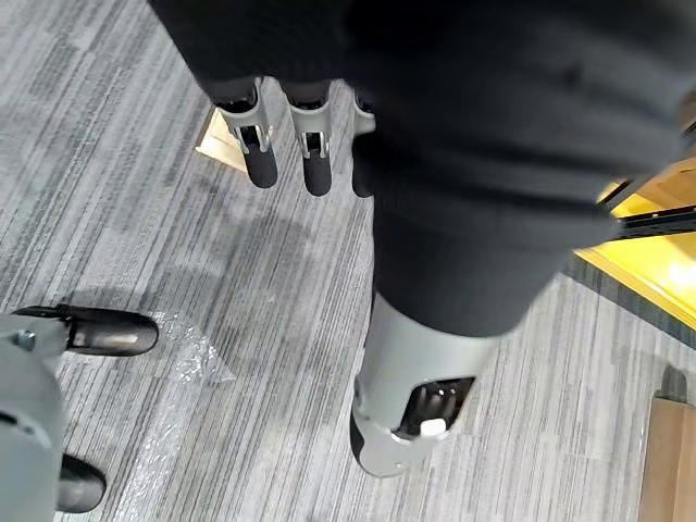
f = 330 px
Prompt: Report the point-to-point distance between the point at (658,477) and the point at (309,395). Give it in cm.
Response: 125 cm.

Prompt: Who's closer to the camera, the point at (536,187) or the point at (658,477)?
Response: The point at (536,187).

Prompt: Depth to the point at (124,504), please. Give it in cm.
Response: 52 cm.

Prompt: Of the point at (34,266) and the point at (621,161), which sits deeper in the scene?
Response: The point at (34,266).

